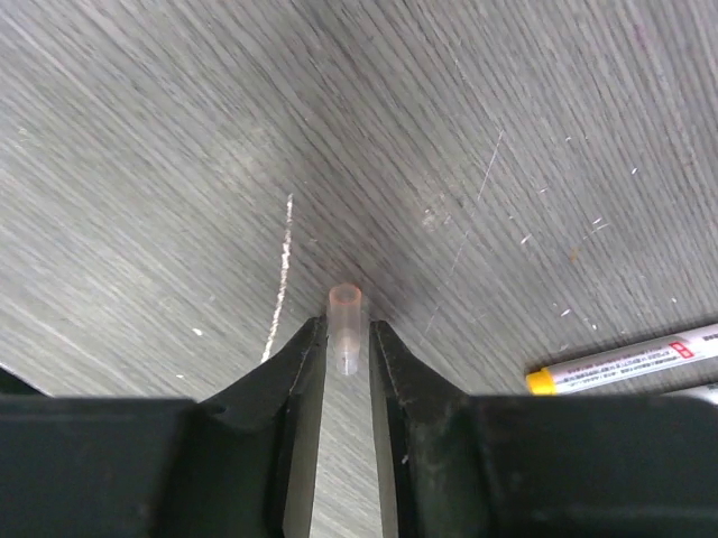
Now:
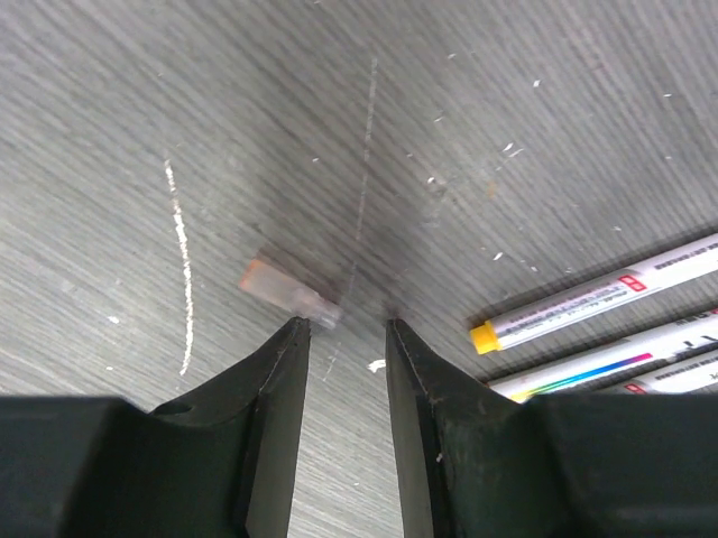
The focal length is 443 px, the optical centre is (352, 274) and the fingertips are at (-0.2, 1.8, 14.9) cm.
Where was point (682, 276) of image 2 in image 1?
out of view
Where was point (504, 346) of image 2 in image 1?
[558, 393]
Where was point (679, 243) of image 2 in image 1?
out of view
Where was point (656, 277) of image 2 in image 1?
[703, 347]
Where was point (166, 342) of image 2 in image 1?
[242, 357]
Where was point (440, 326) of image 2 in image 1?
[500, 368]
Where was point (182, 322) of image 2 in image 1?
[263, 340]
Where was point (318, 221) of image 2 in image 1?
[415, 264]
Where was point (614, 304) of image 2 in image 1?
[661, 366]
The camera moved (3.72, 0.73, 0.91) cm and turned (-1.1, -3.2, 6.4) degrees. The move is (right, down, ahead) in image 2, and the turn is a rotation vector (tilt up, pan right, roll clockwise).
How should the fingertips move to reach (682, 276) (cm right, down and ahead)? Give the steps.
Same point in image 1: out of view, so can't triangulate
Depth by eye ≈ 13.3 cm
Right of the camera ≈ 10.1 cm
Down from the camera ≈ 0.1 cm
From the fingertips = (right, down, depth) − fingertips = (10.1, 0.1, 13.3) − (-0.2, 1.8, 14.9) = (10.3, -1.7, -1.6) cm
Would closing now pinch that exact spot? no
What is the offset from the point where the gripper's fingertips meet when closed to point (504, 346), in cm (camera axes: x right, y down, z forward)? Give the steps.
Same point in image 1: (558, 393)
Lens distortion: small
With the camera's turn undone = (558, 393) rotated by (1.1, 3.2, -6.4) degrees = (600, 362)
Parallax in x = 600 − 504 = 96 px
Pixels from centre = 600 − 352 = 248 px
Depth = (focal length × move right − pixels from centre × move ahead) / parallax = (443 × 3.72 − 248 × 0.91) / 96 = (1647.96 − 225.68) / 96 = 1422.28 / 96 = 14.8 cm
Right of the camera = (x − centre x) × depth / focal length = (504 − 352) × 14.8 / 443 = 5.1 cm
Down from the camera = (y − centre y) × depth / focal length = (346 − 274) × 14.8 / 443 = 2.4 cm
From the fingertips = (right, down, depth) − fingertips = (5.1, 2.4, 14.8) − (-0.2, 1.8, 14.9) = (5.3, 0.6, -0.1) cm
Would closing now pinch that exact spot? no
